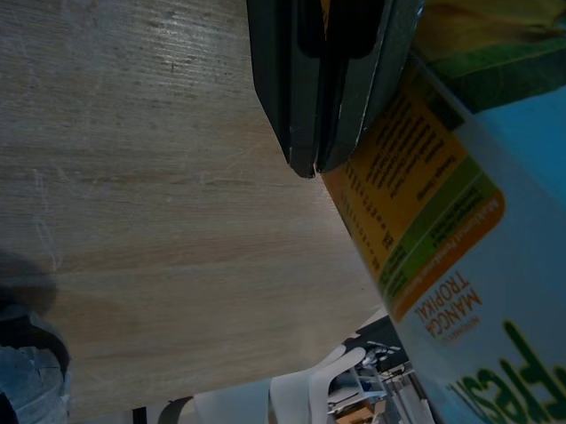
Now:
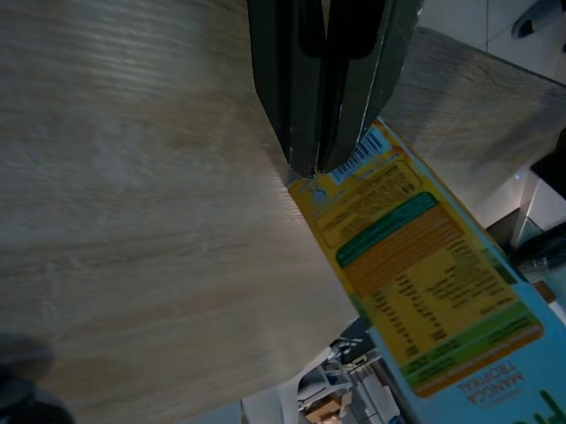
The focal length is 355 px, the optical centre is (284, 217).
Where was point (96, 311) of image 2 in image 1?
[91, 240]
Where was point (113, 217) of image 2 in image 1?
[95, 120]
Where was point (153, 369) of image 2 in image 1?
[160, 324]
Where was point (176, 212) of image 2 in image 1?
[166, 126]
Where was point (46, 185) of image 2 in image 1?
[15, 64]
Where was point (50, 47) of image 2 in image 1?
out of view
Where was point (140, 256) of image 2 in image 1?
[132, 178]
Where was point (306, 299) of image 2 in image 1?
[323, 267]
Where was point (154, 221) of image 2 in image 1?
[142, 134]
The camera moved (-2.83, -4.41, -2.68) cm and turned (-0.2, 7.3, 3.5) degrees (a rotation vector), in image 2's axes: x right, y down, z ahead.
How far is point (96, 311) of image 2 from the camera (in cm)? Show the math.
In image 1: (91, 240)
Lens distortion: small
With the camera's turn undone = (91, 240) rotated by (0.2, -7.3, -3.5) degrees = (30, 255)
Disparity in x = 30 - 96 = -66 px
Pixels from centre = 30 - 284 = -254 px
Depth = (focal length * move right - pixels from centre * move ahead) / disparity = (355 * (-2.83) - (-254) * (-2.68)) / (-66) = (-1004.65 - 680.72) / (-66) = -1685.37 / (-66) = 25.5 cm
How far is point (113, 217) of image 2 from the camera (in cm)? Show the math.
In image 1: (95, 120)
Lens distortion: small
With the camera's turn undone = (95, 120) rotated by (0.2, -7.3, -3.5) degrees = (26, 125)
Disparity in y = 125 - 217 = -92 px
Pixels from centre = 125 - 217 = -92 px
Depth = (focal length * move down - pixels from centre * move ahead) / disparity = (355 * (-4.41) - (-92) * (-2.68)) / (-92) = (-1565.55 - 246.56) / (-92) = -1812.11 / (-92) = 19.7 cm
